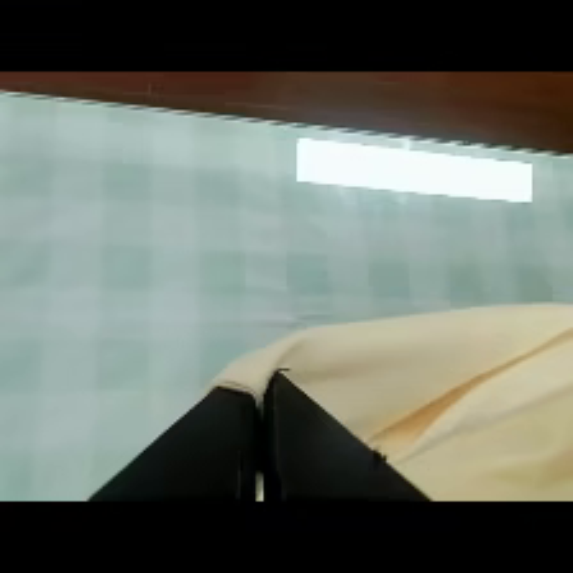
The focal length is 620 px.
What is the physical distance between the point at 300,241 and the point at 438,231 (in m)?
0.14

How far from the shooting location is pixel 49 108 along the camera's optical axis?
526mm

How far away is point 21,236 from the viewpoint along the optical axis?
475mm

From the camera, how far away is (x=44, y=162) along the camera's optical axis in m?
0.51

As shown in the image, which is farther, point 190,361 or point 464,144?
point 464,144

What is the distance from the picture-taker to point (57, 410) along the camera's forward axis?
43.1cm

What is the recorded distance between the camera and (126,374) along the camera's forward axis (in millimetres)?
454

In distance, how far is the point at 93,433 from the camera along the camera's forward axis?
43.2 centimetres

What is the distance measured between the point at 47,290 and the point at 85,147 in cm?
13.5

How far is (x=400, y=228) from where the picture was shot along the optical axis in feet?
1.89

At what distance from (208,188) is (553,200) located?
36.9 cm

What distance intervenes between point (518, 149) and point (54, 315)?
1.688ft

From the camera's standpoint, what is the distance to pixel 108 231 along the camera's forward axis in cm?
49.6

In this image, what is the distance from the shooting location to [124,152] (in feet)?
1.73

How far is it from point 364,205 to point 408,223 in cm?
4.5

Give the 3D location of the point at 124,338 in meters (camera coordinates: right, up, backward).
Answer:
(-0.108, -0.032, -0.465)

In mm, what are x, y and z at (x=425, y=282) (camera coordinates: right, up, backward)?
(145, 13, -561)

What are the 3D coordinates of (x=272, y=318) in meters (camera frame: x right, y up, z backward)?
(0.004, -0.018, -0.505)

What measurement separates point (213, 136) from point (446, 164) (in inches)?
9.44
